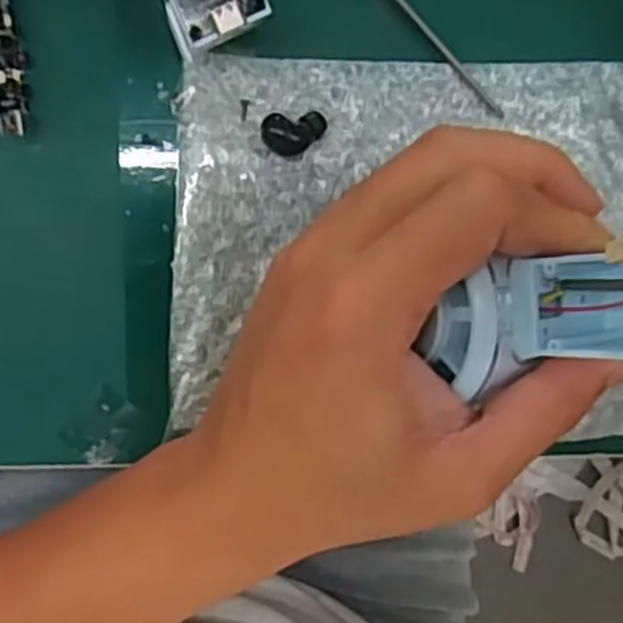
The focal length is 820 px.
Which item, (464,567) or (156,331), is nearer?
(156,331)

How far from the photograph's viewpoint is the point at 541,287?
22.0 centimetres

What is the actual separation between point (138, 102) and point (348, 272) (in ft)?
0.346

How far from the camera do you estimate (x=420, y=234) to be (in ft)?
0.661

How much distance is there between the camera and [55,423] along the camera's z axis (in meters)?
0.270

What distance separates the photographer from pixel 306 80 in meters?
0.268

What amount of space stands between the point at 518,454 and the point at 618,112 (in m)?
0.125

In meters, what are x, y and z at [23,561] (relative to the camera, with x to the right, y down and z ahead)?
(-0.089, 0.077, 0.243)

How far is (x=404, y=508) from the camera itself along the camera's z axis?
0.219 m

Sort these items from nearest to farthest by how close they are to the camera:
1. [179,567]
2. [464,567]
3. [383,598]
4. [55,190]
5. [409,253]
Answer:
1. [409,253]
2. [179,567]
3. [55,190]
4. [383,598]
5. [464,567]

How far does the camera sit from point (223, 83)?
26.7cm

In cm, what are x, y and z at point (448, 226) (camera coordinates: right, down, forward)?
(3.2, -2.0, 20.1)

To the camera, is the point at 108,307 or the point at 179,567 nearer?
the point at 179,567

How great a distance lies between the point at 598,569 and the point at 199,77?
1047 millimetres

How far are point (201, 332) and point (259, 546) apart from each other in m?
0.077

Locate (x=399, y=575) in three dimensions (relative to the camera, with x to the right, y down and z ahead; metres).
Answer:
(0.046, 0.141, 0.436)

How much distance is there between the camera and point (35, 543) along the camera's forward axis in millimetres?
247

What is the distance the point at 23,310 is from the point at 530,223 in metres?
0.162

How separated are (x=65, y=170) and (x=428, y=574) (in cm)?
30.3

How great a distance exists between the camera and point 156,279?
0.270 meters

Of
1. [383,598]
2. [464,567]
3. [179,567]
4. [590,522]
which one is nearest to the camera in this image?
[179,567]

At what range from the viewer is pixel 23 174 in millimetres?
262

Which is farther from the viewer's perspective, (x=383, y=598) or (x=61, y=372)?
(x=383, y=598)
